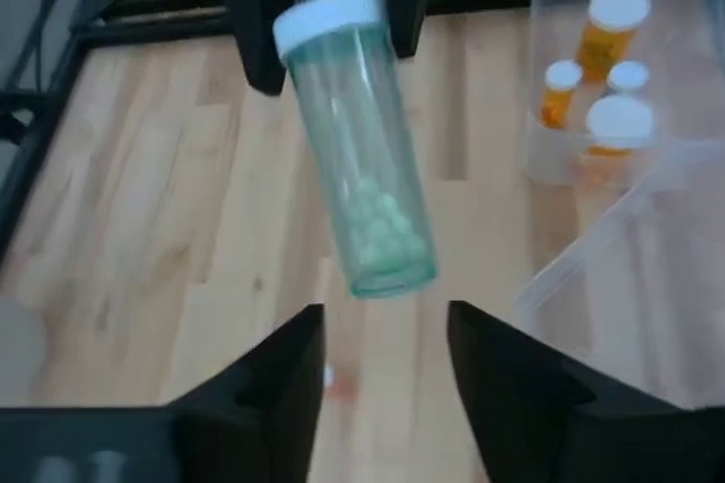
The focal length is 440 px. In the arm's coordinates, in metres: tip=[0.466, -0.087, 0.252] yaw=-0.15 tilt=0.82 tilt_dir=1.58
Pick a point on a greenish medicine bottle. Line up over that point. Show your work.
Greenish medicine bottle: pixel (360, 160)
Where the gripper would land: (413, 414)
Error right in the image ≈ -0.001 m
Error up in the image ≈ 0.029 m
Image right, in the arm's axes = (cos(yaw), sin(yaw)) = (cos(-0.15), sin(-0.15)) = (0.989, -0.149)
Image up, in the arm's axes = (-sin(yaw), cos(yaw)) = (0.149, 0.989)
Move = error right * image right + error up * image up = -0.001 * (0.989, -0.149) + 0.029 * (0.149, 0.989) = (0.003, 0.029) m
New position = tip + move = (0.466, -0.087) + (0.003, 0.029) = (0.469, -0.058) m
Distance to move = sqrt(0.003^2 + 0.029^2) = 0.029 m
Lined up before moving (within 0.02 m)? 0.029 >= 0.02, so no
